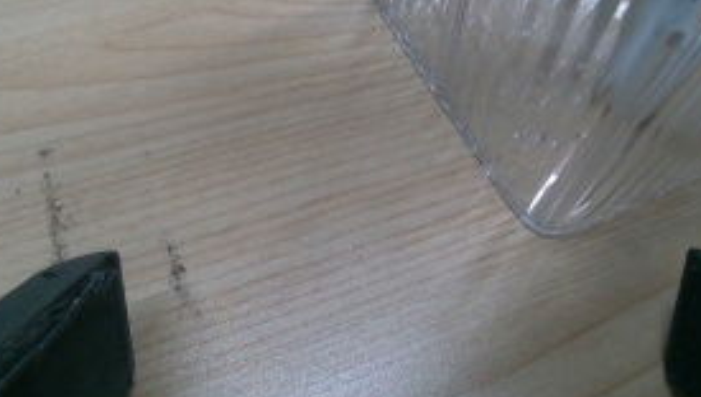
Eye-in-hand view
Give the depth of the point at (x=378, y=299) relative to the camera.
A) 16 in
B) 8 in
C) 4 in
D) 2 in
C) 4 in
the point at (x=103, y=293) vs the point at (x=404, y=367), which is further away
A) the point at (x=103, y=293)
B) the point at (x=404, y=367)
B) the point at (x=404, y=367)
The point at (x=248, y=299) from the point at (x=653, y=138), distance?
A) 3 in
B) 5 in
A) 3 in
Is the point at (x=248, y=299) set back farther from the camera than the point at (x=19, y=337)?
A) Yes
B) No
A) Yes
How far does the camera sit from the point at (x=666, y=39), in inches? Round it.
3 in.
